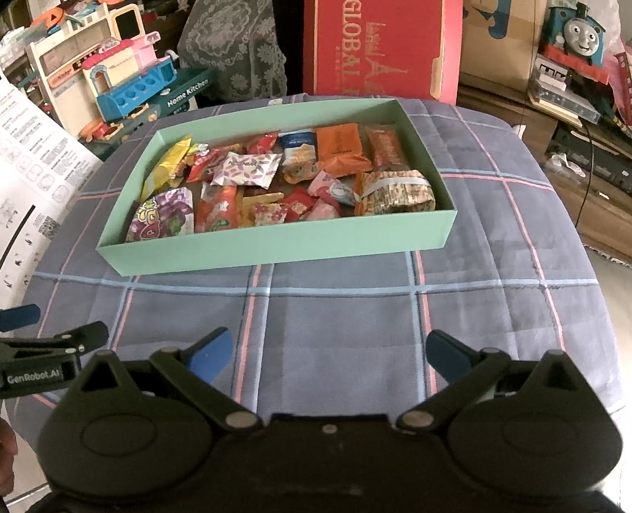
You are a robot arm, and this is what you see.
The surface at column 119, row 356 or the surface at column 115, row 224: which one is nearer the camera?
The surface at column 119, row 356
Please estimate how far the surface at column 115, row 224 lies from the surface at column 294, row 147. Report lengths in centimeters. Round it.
26 cm
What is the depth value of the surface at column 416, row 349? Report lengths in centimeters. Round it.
25 cm
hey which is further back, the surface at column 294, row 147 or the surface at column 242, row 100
The surface at column 242, row 100
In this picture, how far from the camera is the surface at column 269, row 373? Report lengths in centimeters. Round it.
25 cm
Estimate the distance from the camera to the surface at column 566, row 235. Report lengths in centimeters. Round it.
31 cm
